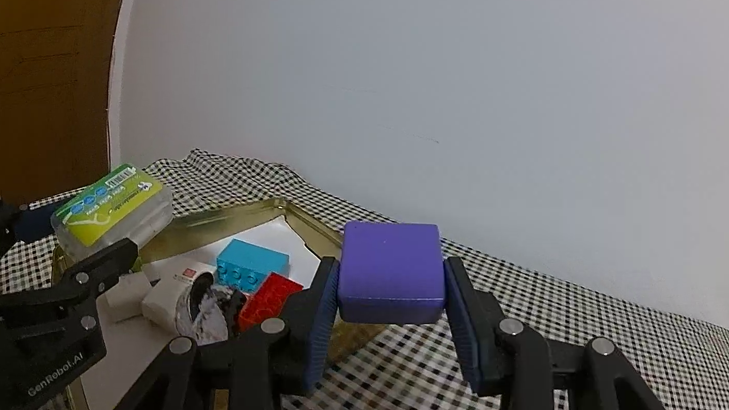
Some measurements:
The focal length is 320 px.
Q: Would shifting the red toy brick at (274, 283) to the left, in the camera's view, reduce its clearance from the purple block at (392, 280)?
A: no
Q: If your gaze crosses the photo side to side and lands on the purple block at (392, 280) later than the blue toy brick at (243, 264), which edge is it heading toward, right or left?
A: right
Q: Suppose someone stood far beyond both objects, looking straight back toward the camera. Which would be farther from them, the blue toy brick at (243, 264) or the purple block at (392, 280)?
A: the purple block
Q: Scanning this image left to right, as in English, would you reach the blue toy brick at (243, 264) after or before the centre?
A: before
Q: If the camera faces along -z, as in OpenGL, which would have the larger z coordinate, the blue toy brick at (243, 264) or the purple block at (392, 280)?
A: the purple block
